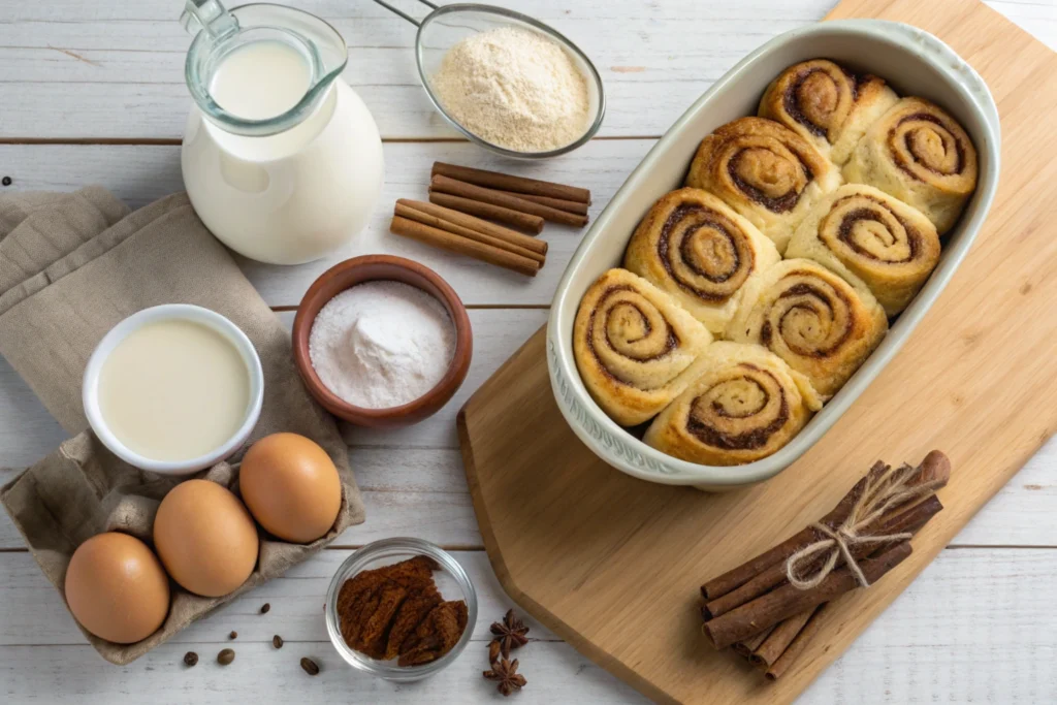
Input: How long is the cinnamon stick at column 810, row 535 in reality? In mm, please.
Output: 124
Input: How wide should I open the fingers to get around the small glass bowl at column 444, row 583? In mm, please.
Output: 68
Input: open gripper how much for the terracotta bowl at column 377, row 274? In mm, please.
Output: 80
